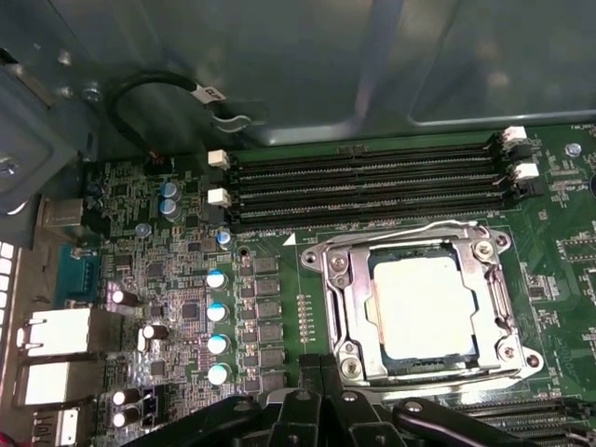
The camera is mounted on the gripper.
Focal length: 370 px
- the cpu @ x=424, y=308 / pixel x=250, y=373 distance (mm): 82
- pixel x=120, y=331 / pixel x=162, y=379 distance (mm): 29
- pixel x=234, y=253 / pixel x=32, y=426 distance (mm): 104
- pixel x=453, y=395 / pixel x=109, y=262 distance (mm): 169
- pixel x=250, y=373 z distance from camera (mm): 163
